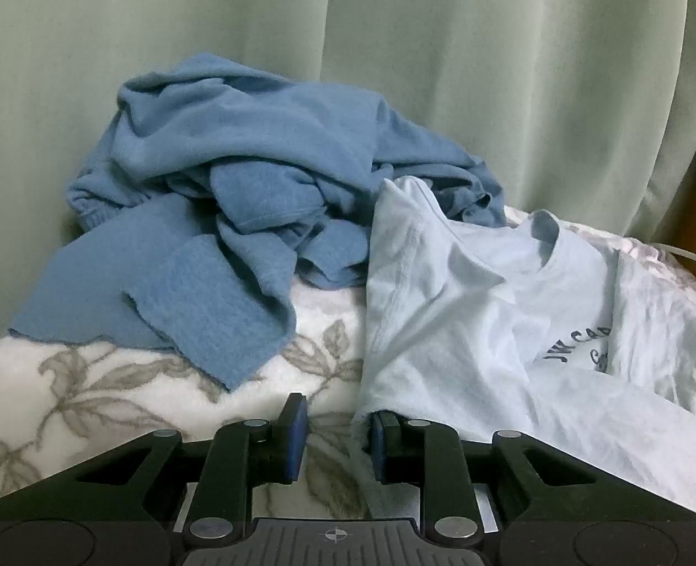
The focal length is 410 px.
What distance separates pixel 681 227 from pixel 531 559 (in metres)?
0.61

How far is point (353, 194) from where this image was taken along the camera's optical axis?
0.881 ft

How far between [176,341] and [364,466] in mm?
105

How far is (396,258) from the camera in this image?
0.733ft

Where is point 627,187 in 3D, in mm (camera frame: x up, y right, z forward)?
(121, 338, 405)

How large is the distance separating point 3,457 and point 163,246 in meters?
0.15

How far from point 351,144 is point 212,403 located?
19.7cm

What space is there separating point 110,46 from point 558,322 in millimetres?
440

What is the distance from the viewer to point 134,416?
14.3 cm

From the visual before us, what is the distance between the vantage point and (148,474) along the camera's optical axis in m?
0.07

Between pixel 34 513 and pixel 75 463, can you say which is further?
pixel 75 463

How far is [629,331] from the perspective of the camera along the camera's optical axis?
21.9 cm

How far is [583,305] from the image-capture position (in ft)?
0.89

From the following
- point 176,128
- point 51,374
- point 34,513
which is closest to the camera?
point 34,513

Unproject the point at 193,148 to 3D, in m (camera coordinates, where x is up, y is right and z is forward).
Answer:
(0.083, -0.094, 0.230)

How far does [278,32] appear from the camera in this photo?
33.6 cm

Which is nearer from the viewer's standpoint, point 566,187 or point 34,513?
point 34,513

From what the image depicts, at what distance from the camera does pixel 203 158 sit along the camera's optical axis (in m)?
0.23

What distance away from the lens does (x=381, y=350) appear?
0.18 m

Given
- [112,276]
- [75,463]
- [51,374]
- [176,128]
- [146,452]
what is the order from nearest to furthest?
[146,452] → [75,463] → [51,374] → [112,276] → [176,128]

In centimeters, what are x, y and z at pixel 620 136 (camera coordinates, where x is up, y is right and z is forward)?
(17.3, 31.1, 37.3)

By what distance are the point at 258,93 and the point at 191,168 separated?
0.08 meters

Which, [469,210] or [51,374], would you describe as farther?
[469,210]
